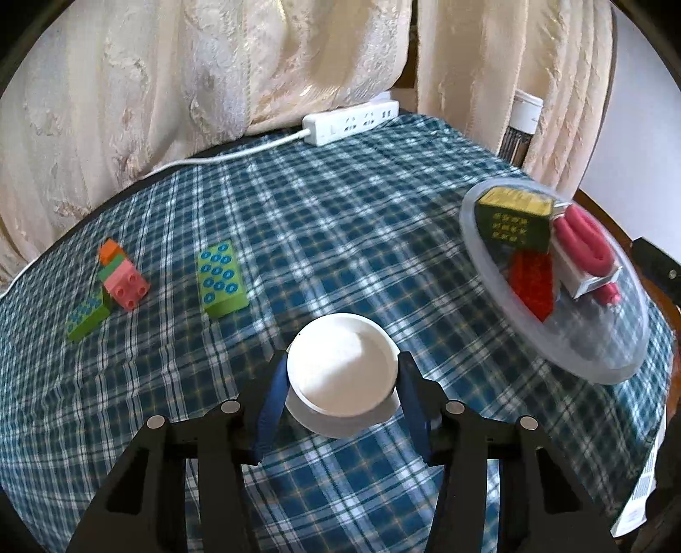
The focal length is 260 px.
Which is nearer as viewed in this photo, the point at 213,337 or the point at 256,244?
the point at 213,337

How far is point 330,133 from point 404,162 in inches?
4.66

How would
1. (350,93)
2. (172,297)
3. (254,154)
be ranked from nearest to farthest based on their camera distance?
(172,297) → (350,93) → (254,154)

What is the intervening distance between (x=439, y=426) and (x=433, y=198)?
226mm

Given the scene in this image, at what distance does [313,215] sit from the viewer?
23.1 cm

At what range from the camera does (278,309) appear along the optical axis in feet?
0.560

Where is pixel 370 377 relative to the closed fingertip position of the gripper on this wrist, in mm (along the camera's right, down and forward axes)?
(12, 2, -28)

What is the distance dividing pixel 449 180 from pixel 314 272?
20.0 centimetres

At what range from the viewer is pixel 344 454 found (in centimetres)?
11.7

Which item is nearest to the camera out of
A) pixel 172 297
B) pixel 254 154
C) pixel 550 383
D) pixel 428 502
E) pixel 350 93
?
pixel 428 502

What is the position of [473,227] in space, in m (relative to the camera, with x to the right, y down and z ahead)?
(0.096, -0.044, 0.170)

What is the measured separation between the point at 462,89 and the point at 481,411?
572mm

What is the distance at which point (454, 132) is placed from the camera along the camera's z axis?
0.380 m

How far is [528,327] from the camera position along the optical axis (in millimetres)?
120

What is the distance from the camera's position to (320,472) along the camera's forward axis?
0.111 m

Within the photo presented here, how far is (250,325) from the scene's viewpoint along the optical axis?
0.163m

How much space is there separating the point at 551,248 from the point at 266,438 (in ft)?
0.818

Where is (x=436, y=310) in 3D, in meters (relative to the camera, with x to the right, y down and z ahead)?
(0.063, 0.015, 0.167)

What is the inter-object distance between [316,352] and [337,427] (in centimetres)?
3.6

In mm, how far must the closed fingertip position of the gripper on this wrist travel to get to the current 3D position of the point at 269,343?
51

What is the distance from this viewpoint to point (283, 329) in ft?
0.530

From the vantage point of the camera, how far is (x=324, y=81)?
0.990 ft

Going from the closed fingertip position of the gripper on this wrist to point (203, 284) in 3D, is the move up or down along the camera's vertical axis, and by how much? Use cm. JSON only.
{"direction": "up", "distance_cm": 3.7}

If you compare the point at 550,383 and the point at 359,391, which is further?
the point at 550,383

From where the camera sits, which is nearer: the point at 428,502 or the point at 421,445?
the point at 421,445

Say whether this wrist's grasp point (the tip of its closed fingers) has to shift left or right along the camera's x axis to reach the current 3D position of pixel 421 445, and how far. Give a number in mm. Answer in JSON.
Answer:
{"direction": "right", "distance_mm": 26}

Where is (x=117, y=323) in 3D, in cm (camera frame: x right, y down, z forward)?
(-19.4, 3.1, 16.4)
